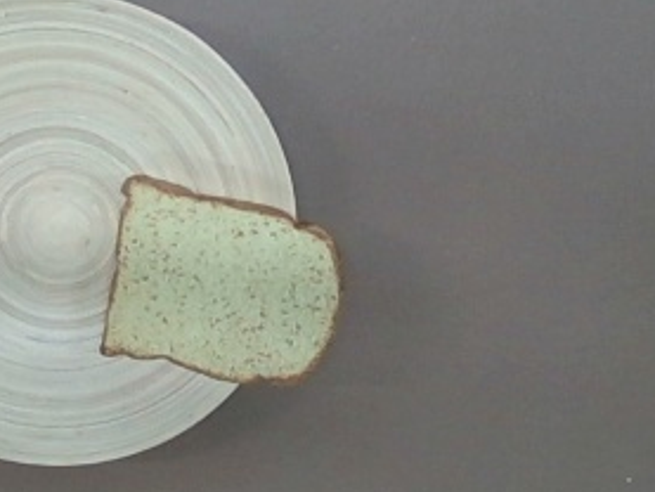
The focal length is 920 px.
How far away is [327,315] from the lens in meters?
0.551

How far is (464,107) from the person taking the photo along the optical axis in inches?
23.81

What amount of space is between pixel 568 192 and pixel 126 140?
291mm

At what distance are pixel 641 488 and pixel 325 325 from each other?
0.940ft

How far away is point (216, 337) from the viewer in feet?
1.838

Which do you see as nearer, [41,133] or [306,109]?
[41,133]

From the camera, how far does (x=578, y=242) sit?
638mm

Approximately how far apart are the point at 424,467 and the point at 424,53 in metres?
0.283

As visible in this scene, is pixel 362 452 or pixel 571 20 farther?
pixel 362 452

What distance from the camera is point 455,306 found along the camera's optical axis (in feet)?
2.082

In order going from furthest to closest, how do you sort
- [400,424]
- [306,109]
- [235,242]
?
[400,424] → [306,109] → [235,242]

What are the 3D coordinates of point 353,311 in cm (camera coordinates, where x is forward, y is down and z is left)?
(62.5, 4.3, -1.5)

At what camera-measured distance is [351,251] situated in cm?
61.6

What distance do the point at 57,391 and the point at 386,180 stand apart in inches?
10.00

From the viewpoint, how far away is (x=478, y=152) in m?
0.613

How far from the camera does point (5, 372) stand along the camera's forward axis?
57.4cm

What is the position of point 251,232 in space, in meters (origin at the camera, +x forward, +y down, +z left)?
(0.548, -0.008, 0.046)

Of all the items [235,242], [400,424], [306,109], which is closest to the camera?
[235,242]

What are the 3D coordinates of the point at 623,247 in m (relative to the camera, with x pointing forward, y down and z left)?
(0.644, 0.000, -0.193)

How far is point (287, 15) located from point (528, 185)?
194 millimetres

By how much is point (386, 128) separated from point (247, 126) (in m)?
0.098

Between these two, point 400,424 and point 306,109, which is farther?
point 400,424

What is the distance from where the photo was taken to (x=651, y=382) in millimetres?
670
